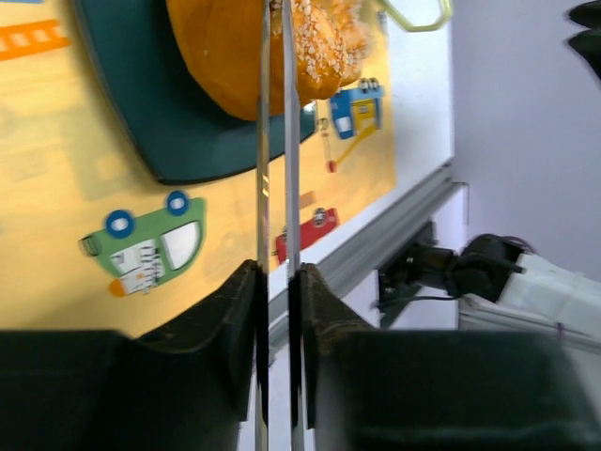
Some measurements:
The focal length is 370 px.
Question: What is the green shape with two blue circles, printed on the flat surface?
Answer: A cartoon vehicle

Question: how far is it the spot at x=216, y=56 to the teal plate at x=160, y=131
(Unit: centimeters)
Answer: ~5 cm

Question: Distance of the teal plate at x=160, y=131 from the lens? (Unit: centimeters)
Answer: 22 cm, roughly.

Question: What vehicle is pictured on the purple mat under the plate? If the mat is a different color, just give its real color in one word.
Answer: Yellow

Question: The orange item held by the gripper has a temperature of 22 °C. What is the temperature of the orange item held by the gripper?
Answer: The orange item's temperature is 22 °C.

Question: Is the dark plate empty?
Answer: No, something orange is on it.

